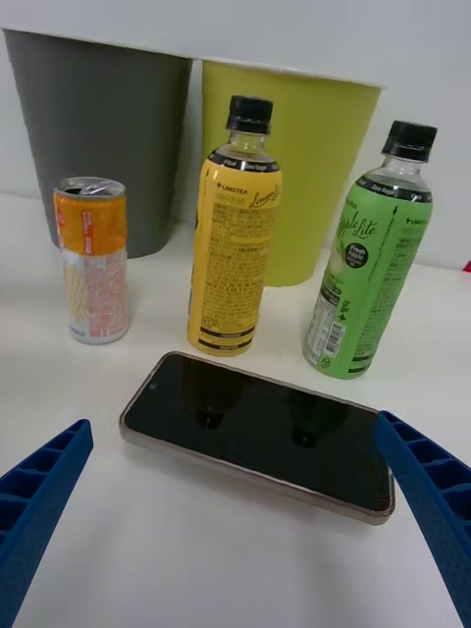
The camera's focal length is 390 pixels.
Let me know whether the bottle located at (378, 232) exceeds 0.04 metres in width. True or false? true
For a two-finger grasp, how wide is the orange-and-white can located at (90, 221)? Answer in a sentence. Measured across, the orange-and-white can located at (90, 221) comes to 0.047 metres.
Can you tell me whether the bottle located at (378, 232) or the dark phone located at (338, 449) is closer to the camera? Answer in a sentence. From the camera's viewpoint, the closer of the bottle located at (378, 232) and the dark phone located at (338, 449) is the dark phone.
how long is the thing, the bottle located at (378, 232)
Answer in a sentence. Lengthwise, the bottle located at (378, 232) comes in at around 0.203 metres.
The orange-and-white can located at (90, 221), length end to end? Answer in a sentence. A ruler laid along the orange-and-white can located at (90, 221) would read about 0.138 metres.
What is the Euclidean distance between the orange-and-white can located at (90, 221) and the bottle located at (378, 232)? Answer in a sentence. A straight line from the orange-and-white can located at (90, 221) to the bottle located at (378, 232) would be 0.206 metres long.
